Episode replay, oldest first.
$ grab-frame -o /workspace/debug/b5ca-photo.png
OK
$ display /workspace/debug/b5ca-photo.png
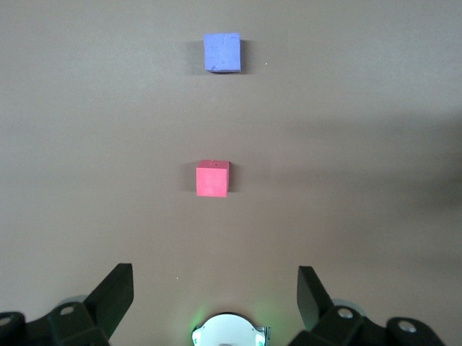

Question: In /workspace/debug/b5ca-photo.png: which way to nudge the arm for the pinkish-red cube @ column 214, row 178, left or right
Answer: left

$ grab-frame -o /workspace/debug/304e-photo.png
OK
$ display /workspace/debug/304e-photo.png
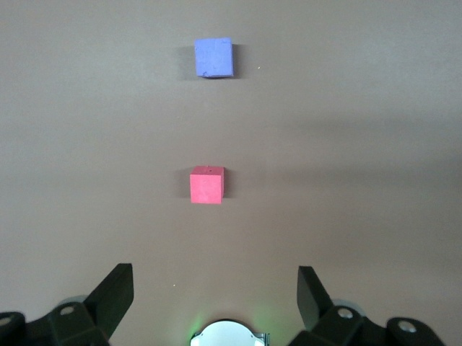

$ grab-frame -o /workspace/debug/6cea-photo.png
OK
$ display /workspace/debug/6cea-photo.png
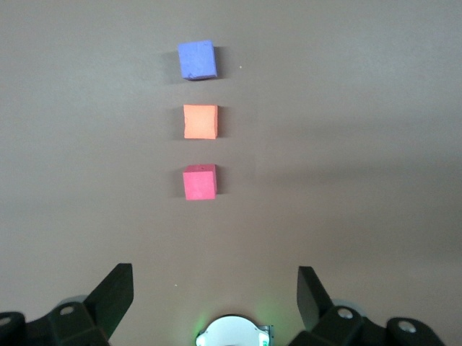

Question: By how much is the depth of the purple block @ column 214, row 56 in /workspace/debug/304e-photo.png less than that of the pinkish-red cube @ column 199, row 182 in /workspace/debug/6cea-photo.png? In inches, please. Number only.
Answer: 3.6

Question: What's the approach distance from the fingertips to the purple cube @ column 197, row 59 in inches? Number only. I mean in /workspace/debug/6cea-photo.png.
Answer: 14.1

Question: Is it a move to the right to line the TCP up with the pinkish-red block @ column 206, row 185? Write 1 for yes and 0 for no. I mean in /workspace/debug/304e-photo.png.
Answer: 0

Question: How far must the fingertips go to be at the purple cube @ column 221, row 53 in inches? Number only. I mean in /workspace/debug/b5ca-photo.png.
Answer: 16.4

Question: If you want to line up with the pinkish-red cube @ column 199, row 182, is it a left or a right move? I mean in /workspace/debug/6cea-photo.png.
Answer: left

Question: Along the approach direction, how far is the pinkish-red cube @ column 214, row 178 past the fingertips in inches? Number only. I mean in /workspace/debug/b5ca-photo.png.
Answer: 15.2

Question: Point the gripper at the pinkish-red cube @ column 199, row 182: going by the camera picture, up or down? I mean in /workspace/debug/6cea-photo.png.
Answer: up

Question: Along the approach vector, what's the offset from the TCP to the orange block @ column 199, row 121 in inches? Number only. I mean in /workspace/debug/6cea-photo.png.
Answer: 15.0

